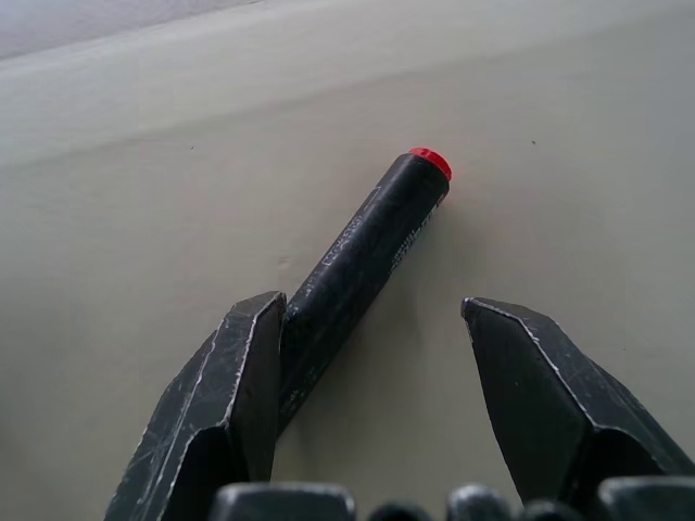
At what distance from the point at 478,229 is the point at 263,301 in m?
0.067

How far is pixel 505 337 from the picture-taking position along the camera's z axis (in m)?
0.081

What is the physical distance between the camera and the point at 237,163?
5.06 inches

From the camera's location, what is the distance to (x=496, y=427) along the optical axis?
8.2 centimetres

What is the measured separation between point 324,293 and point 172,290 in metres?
0.042

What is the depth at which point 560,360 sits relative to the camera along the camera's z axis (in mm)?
68

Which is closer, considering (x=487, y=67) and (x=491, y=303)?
(x=491, y=303)

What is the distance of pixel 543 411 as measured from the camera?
0.068 meters

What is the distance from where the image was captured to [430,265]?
11.9 centimetres

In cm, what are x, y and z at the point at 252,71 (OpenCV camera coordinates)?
(-3.0, -6.3, 14.2)

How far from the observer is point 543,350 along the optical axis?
0.070 meters

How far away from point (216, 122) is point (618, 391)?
124 mm

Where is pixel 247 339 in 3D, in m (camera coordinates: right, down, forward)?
(-0.016, 0.013, 0.071)

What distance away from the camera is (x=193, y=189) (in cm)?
12.6

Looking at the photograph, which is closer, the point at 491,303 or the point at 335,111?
the point at 491,303

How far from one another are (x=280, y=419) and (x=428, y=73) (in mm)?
117

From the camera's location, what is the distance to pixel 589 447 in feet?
0.196

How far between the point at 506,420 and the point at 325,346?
4.3cm

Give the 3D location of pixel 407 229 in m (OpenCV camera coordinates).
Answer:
(0.018, -0.008, 0.115)

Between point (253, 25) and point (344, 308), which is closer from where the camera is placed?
point (344, 308)

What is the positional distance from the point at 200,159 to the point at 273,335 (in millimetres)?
72
